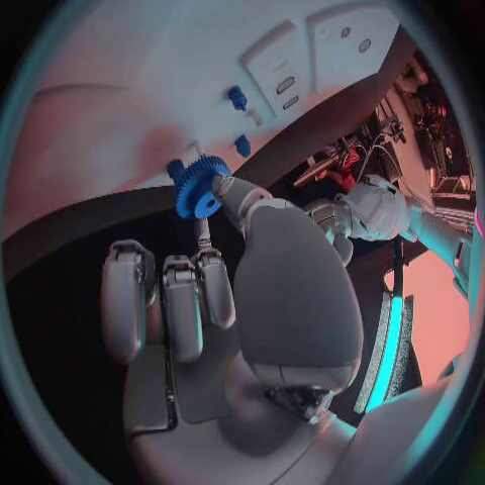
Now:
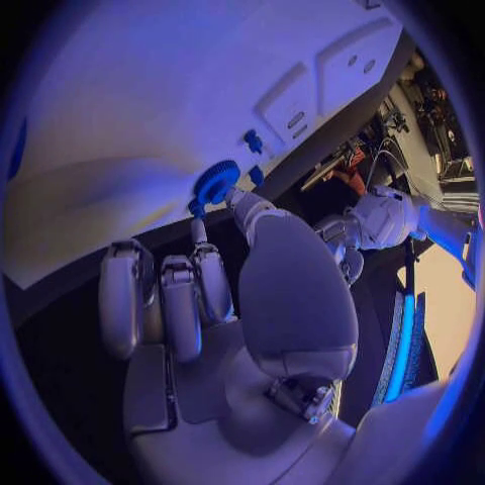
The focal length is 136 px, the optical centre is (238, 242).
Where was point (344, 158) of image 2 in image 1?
[338, 158]
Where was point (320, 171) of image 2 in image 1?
[313, 168]
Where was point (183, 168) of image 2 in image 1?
[159, 115]
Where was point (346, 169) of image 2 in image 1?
[339, 169]
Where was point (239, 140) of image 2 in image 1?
[222, 96]
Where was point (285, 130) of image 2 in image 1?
[274, 96]
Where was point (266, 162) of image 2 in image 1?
[254, 133]
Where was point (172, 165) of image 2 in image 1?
[147, 109]
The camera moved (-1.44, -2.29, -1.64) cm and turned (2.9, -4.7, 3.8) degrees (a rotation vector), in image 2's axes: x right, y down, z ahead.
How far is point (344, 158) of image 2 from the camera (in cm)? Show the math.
Match in image 1: (338, 158)
Lens distortion: too large to triangulate
Estimated depth: about 105.6 cm
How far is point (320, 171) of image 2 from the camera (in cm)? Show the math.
Match in image 1: (313, 168)
Lens distortion: too large to triangulate
Estimated depth: about 131.7 cm
